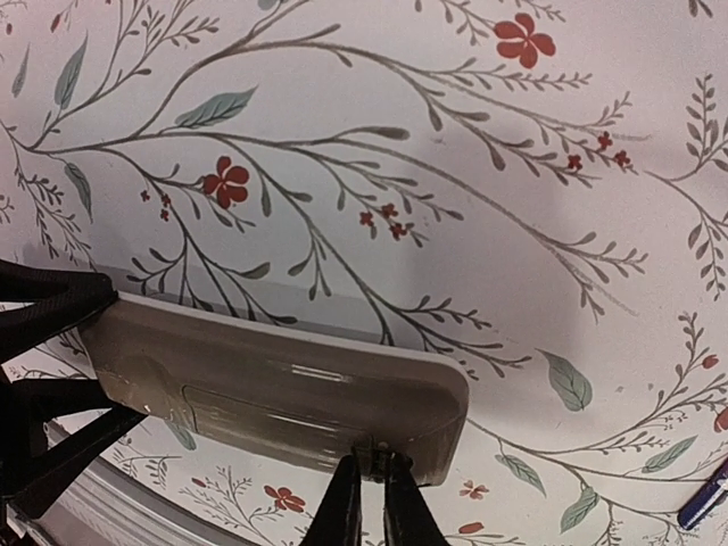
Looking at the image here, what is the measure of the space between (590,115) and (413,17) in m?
0.05

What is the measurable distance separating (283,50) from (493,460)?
140 millimetres

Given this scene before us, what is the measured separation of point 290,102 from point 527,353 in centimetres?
9.3

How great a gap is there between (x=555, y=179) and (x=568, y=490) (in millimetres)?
111

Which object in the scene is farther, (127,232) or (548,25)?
(127,232)

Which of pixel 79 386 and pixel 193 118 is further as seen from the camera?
pixel 79 386

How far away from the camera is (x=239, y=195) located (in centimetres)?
10.5

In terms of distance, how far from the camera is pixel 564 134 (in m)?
0.08

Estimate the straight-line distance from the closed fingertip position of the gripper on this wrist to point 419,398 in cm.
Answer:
2.5

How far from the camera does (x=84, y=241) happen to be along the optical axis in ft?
0.42

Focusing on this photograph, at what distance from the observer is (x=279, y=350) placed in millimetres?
95

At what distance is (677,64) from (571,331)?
0.08 m

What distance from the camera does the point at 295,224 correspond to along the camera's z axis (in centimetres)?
10.4

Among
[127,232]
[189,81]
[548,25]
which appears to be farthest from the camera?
[127,232]

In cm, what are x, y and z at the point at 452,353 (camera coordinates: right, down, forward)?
(2.4, 2.3, 10.6)

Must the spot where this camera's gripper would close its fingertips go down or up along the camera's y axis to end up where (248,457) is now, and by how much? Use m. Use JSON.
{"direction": "down", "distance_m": 0.025}

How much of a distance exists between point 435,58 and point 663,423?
133 mm

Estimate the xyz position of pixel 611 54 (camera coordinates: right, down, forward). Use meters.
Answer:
(0.060, -0.053, 0.071)

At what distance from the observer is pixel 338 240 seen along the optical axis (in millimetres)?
103

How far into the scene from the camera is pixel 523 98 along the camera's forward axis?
0.08 meters

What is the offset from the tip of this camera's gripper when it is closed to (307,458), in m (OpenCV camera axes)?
(-0.018, 0.001, 0.007)

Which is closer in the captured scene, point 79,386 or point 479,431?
point 479,431

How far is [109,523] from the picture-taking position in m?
0.22

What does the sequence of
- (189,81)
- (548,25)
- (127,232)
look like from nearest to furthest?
(548,25) → (189,81) → (127,232)

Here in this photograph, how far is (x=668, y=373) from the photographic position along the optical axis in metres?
0.09

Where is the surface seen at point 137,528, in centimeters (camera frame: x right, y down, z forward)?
(-17.0, 19.2, 20.9)

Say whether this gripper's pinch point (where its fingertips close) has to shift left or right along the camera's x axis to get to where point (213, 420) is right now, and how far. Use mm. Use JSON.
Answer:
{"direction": "left", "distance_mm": 46}
